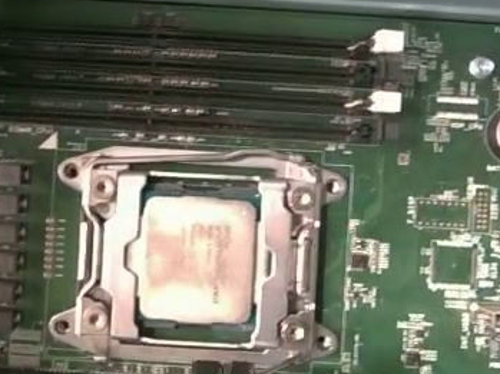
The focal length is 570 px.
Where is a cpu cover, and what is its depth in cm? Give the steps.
Pixel: (106, 262)
Edges: (79, 247), (316, 264)
Size in the image = sqrt((316 - 79)^2 + (264 - 247)^2) = 238 px
Physical size ≈ 8.3 cm
Distance = focal length * physical size / size in the image = 570 * 8.3 / 238 = 19.9 cm
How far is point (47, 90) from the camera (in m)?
0.203
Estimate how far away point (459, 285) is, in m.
0.204
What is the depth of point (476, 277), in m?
0.204
